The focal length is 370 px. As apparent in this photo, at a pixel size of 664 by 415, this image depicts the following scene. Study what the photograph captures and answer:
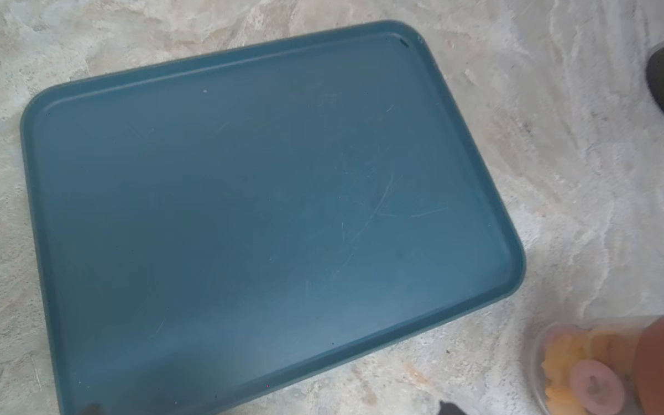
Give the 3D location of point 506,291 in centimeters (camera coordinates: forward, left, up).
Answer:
(33.5, -14.1, -6.5)

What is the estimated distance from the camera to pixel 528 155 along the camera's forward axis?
392mm

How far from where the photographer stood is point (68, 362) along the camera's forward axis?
23.0cm

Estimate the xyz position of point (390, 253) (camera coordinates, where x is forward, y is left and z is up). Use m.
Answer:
(0.318, -0.045, -0.036)

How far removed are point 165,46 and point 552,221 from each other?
38.6 cm

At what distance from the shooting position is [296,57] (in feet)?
1.140

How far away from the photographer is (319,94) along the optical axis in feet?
1.122

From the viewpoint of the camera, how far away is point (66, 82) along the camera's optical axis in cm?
27.4

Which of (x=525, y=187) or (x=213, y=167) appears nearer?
(x=213, y=167)

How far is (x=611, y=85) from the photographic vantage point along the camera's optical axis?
0.452m

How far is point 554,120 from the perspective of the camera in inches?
16.35

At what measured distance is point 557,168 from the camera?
0.397 m

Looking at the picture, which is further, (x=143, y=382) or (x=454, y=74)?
(x=454, y=74)

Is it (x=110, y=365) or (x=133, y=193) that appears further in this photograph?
(x=133, y=193)

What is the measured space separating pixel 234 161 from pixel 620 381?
0.303m

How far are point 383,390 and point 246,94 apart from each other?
254mm

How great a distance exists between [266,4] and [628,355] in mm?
386

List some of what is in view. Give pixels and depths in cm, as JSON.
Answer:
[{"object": "cookies", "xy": [574, 373], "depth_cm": 30.2}]
